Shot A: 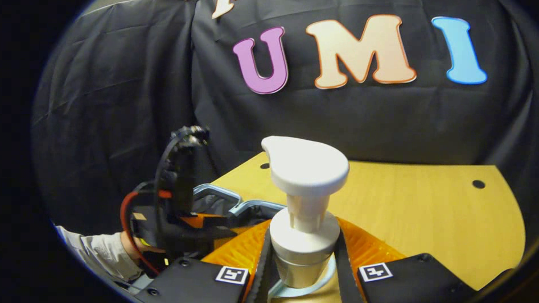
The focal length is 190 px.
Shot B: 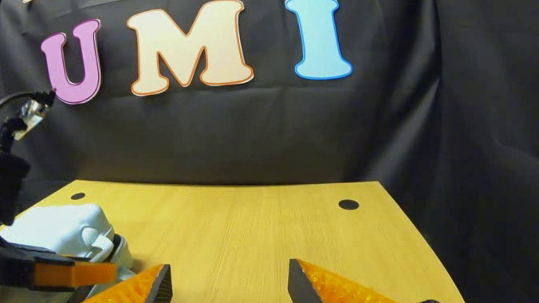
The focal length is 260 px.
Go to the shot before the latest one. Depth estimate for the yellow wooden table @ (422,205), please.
356 mm
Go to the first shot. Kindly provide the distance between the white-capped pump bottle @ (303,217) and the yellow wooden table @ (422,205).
503 mm
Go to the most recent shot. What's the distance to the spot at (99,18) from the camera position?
596 mm
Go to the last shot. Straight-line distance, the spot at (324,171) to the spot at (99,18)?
960 mm
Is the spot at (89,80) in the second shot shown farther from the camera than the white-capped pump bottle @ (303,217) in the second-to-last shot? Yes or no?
yes
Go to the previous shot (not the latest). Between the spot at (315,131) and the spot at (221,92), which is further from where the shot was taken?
the spot at (221,92)
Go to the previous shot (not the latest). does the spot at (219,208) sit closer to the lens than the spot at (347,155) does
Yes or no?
yes
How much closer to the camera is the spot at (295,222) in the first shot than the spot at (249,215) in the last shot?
536 mm
